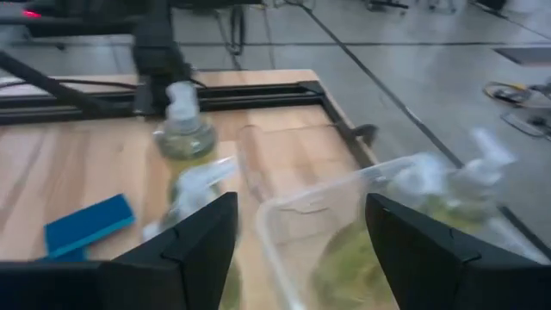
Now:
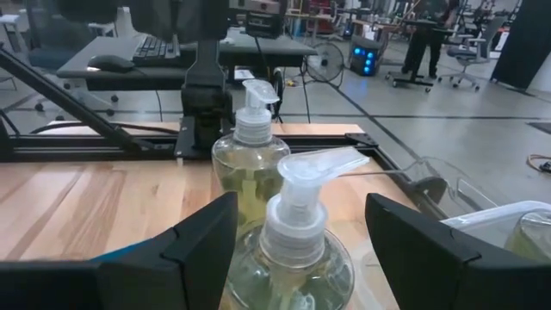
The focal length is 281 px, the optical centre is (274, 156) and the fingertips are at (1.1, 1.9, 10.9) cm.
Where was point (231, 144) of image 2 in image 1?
[168, 134]
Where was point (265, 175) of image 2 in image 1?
[202, 154]
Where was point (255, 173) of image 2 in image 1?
[193, 155]
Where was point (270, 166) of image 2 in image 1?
[203, 149]
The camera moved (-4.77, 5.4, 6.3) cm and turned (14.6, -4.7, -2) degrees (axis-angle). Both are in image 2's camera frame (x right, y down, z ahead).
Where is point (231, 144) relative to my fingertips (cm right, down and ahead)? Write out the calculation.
Match in image 1: (168, 134)
Lens distortion: small
Corrected for the turn = (168, 134) rotated by (-14.6, 4.7, 2) degrees = (192, 203)
Disparity in y = 203 - 144 = 59 px
Pixels from centre = 203 - 156 = 47 px
Depth = (focal length * move down - pixels from centre * move ahead) / disparity = (281 * 5.4 - 47 * 6.3) / 59 = (1517.4 - 296.1) / 59 = 1221.3 / 59 = 20.7 cm
Right of the camera = (x - centre x) * depth / focal length = (231 - 274) * 20.7 / 281 = -3.2 cm
Down from the camera = (y - centre y) * depth / focal length = (144 - 156) * 20.7 / 281 = -0.9 cm
From the fingertips = (right, down, depth) - fingertips = (-3.2, -0.9, 20.7) - (1.1, 1.9, 10.9) = (-4.3, -2.8, 9.8) cm
Would the fingertips close on that exact spot? no
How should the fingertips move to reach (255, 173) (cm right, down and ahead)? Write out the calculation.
Match in image 1: (193, 155)
Lens distortion: small
Corrected for the turn = (193, 155) rotated by (-14.6, 4.7, 2) degrees = (214, 225)
Disparity in y = 225 - 173 = 52 px
Pixels from centre = 225 - 156 = 69 px
Depth = (focal length * move down - pixels from centre * move ahead) / disparity = (281 * 5.4 - 69 * 6.3) / 52 = (1517.4 - 434.7) / 52 = 1082.7 / 52 = 20.8 cm
Right of the camera = (x - centre x) * depth / focal length = (255 - 274) * 20.8 / 281 = -1.4 cm
Down from the camera = (y - centre y) * depth / focal length = (173 - 156) * 20.8 / 281 = 1.3 cm
From the fingertips = (right, down, depth) - fingertips = (-1.4, 1.3, 20.8) - (1.1, 1.9, 10.9) = (-2.5, -0.6, 9.9) cm
Would the fingertips close on that exact spot? no
